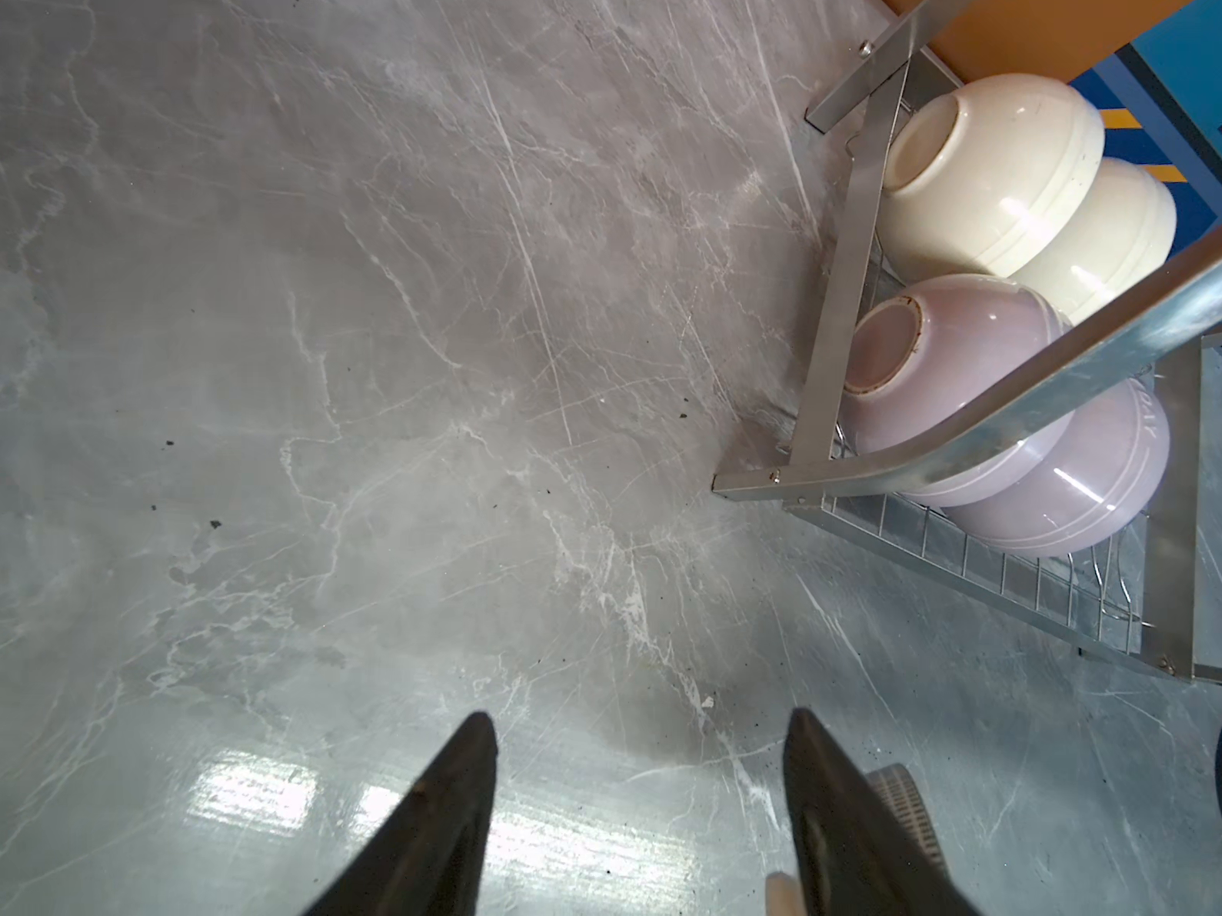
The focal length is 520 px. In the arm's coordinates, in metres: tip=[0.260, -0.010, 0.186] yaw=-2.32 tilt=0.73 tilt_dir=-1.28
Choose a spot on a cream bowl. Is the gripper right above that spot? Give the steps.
Cream bowl: pixel (1113, 241)
Where the gripper would land: (496, 609)
Gap right in the image ~ 0.289 m
Gap up in the image ~ 0.176 m
Image right, in the arm's axes = (cos(yaw), sin(yaw)) = (cos(-2.32), sin(-2.32)) = (-0.681, -0.732)
Image up, in the arm's axes = (-sin(yaw), cos(yaw)) = (0.732, -0.681)
Move = gap right * image right + gap up * image up = 0.289 * (-0.681, -0.732) + 0.176 * (0.732, -0.681) = (-0.068, -0.331) m
Target = tip + move = (0.260, -0.010) + (-0.068, -0.331) = (0.192, -0.341) m
Length of the move = sqrt((-0.068)**2 + (-0.331)**2) = 0.338 m
Lined up (within 0.02 m)? 0.338 >= 0.02, so no
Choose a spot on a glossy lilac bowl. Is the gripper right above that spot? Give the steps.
Glossy lilac bowl: pixel (1093, 484)
Where the gripper would land: (496, 609)
Gap right in the image ~ 0.253 m
Gap up in the image ~ 0.055 m
Image right, in the arm's axes = (cos(yaw), sin(yaw)) = (cos(-2.32), sin(-2.32)) = (-0.681, -0.732)
Image up, in the arm's axes = (-sin(yaw), cos(yaw)) = (0.732, -0.681)
Move = gap right * image right + gap up * image up = 0.253 * (-0.681, -0.732) + 0.055 * (0.732, -0.681) = (-0.132, -0.223) m
Target = tip + move = (0.260, -0.010) + (-0.132, -0.223) = (0.128, -0.233) m
Length of the move = sqrt((-0.132)**2 + (-0.223)**2) = 0.259 m
Lined up (within 0.02 m)? 0.259 >= 0.02, so no
